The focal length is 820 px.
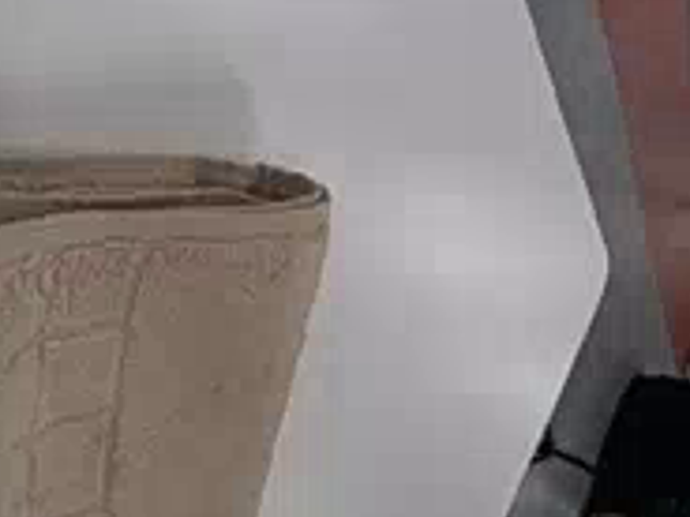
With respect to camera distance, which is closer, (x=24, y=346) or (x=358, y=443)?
(x=24, y=346)

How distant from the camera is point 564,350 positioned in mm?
770

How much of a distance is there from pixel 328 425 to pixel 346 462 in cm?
4.4

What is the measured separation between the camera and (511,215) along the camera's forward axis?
577mm

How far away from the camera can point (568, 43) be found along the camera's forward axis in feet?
9.106

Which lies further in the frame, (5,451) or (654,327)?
(654,327)

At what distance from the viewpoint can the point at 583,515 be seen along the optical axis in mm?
4743

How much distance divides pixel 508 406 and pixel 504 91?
28.3 centimetres

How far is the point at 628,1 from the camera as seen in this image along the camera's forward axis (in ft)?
10.420

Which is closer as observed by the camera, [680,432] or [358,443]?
[358,443]

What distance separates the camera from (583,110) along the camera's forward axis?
10.153ft

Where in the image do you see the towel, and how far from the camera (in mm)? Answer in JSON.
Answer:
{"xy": [121, 391], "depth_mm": 256}

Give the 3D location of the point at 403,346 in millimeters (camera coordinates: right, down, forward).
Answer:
(32, 51, 498)

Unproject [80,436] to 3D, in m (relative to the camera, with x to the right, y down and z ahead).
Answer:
(-0.082, 0.055, 0.249)

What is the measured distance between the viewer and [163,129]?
0.284m

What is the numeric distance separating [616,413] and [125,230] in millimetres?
4772

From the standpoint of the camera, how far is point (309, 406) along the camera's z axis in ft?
1.407

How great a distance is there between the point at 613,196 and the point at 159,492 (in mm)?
3626
